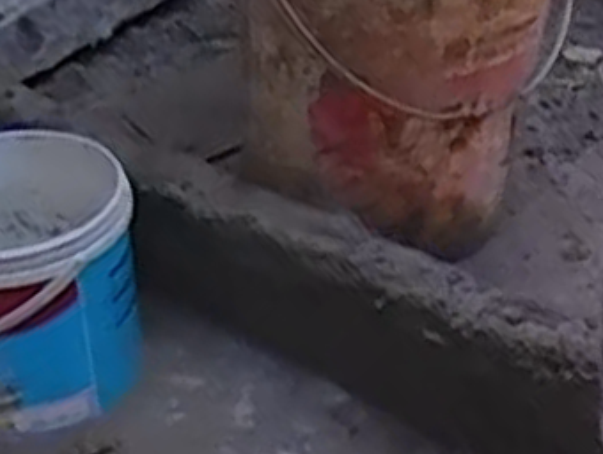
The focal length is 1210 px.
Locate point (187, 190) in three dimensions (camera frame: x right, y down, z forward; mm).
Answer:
(-97, -31, 1035)

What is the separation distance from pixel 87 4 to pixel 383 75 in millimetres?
598

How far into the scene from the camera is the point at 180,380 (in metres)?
1.05

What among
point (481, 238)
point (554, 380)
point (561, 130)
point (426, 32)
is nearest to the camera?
point (554, 380)

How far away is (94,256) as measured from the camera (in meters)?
0.94

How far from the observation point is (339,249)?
3.199 ft

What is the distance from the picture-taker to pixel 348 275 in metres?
0.97

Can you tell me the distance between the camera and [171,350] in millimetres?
1060

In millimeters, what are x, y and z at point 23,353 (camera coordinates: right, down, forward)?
(-211, 96, 945)

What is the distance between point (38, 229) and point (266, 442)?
0.28m

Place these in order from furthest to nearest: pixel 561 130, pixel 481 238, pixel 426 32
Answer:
pixel 561 130, pixel 481 238, pixel 426 32

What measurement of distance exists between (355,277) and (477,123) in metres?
0.20

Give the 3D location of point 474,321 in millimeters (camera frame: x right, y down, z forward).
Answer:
(133, 73, 928)

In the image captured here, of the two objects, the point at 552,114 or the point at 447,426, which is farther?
the point at 552,114

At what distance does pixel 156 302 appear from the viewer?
107.3cm

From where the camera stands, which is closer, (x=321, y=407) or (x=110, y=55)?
(x=321, y=407)

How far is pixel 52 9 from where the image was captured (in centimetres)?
145.2

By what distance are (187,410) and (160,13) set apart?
704mm

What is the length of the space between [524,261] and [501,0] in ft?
1.04

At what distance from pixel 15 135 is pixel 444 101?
14.44 inches

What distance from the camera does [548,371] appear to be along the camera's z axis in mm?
893

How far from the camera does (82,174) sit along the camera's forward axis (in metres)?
1.08

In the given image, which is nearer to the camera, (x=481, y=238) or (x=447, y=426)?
(x=447, y=426)
